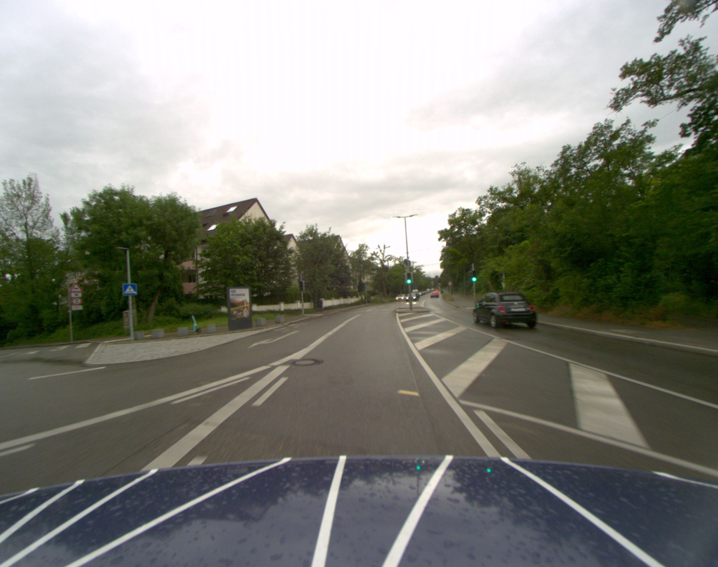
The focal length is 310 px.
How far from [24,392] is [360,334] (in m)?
10.1

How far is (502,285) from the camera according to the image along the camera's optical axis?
97.1ft

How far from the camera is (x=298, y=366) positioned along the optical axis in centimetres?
743

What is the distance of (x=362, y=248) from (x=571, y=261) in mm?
58659

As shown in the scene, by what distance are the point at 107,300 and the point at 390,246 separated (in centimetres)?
4717

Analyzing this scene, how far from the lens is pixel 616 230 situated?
43.4 ft

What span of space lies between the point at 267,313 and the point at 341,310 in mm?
10490

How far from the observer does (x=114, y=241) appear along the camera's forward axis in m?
20.9

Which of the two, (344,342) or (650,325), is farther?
(650,325)

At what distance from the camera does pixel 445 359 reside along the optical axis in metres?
7.96

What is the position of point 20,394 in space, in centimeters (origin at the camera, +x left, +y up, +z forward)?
(731, -239, 627)

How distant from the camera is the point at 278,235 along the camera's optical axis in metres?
29.1

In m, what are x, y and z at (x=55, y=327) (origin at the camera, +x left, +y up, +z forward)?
(30.48, -4.39, 29.65)

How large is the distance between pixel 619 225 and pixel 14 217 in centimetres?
5005

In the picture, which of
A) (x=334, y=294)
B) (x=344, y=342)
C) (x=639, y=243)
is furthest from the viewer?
(x=334, y=294)

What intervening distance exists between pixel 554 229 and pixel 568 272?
4.14 m

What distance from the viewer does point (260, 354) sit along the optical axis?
31.1ft

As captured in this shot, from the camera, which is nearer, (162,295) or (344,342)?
(344,342)

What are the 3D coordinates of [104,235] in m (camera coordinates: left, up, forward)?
(17.24, 3.23, 20.49)

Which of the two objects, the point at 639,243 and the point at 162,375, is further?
the point at 639,243

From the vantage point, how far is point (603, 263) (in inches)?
572

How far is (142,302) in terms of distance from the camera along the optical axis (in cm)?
2261

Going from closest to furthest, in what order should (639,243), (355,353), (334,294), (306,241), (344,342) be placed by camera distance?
(355,353) < (344,342) < (639,243) < (306,241) < (334,294)
